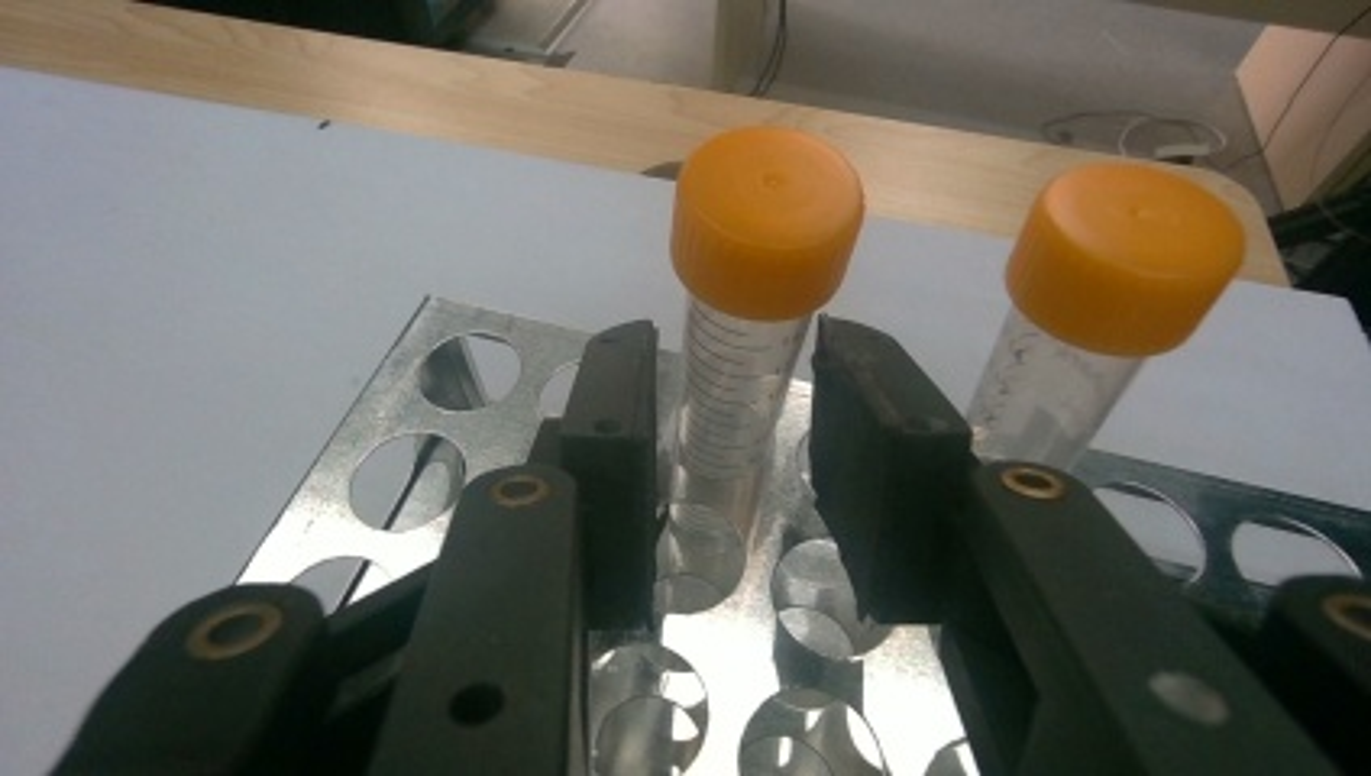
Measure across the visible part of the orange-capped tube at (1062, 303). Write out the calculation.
Real size ≈ 1.7 cm
Edges: (1007, 266), (1142, 356)
Size in pixels = sqrt((1142 - 1007)^2 + (356 - 266)^2) = 162 px
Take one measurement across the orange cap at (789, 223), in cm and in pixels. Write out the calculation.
Real size ≈ 2.0 cm
Edges: (674, 223), (858, 223)
Size in pixels = 858 - 674 = 184 px
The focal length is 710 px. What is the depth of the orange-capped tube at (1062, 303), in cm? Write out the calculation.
Distance from the camera = focal length * real size / size in pixels = 710 * 1.7 / 162 = 7.5 cm
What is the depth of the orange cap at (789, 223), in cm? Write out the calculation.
Distance from the camera = focal length * real size / size in pixels = 710 * 2.0 / 184 = 7.7 cm
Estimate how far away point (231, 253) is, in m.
0.247
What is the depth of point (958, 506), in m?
0.076
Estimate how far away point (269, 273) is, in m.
0.242
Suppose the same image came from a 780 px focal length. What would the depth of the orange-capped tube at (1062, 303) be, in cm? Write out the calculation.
Distance from the camera = focal length * real size / size in pixels = 780 * 1.7 / 162 = 8.2 cm
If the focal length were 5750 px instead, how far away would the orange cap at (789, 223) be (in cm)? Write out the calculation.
Distance from the camera = focal length * real size / size in pixels = 5750 * 2.0 / 184 = 62.5 cm
